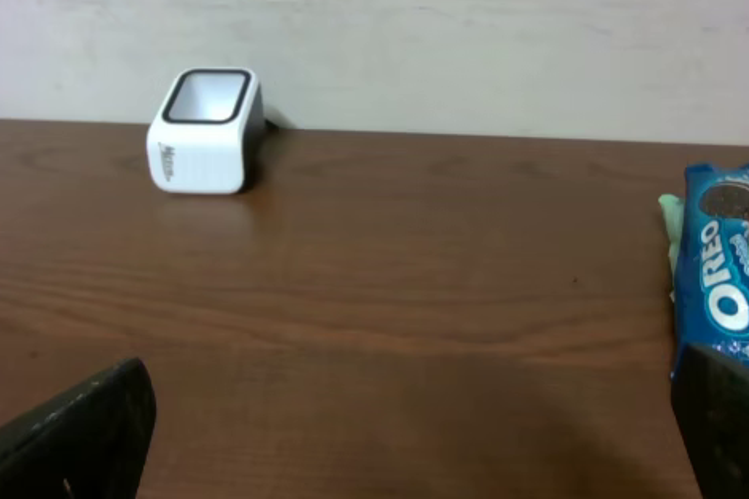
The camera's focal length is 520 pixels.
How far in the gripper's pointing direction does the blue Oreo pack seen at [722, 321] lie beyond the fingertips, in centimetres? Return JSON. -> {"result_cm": 17.7}
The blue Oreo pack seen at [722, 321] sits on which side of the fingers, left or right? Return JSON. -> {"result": "right"}
